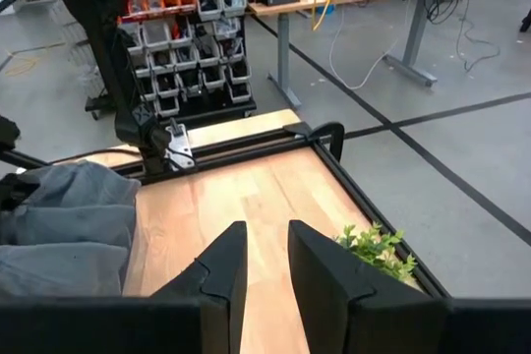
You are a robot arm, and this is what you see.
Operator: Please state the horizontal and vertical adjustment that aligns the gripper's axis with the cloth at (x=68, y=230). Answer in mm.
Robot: Go 213 millimetres to the left and 138 millimetres down.
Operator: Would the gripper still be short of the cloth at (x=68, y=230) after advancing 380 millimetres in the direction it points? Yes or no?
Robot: no
